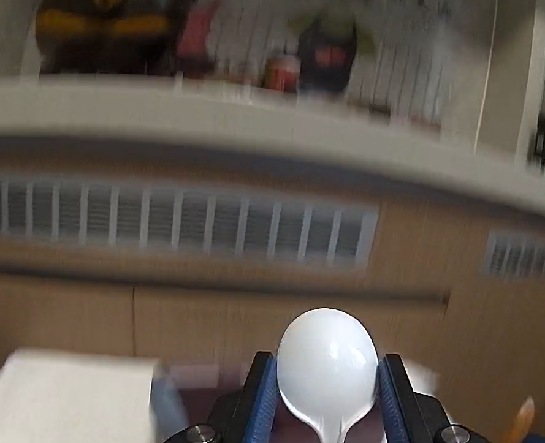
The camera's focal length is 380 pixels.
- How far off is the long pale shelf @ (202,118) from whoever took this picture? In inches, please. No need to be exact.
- 15 inches
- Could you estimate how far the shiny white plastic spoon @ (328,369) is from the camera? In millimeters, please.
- 105 millimeters
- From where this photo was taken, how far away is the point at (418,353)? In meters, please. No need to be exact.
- 0.52 meters
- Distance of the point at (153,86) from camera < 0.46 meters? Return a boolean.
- true
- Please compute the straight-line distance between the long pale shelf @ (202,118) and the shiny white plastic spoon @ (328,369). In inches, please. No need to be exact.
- 13 inches
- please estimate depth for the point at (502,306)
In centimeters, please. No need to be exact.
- 53 centimeters
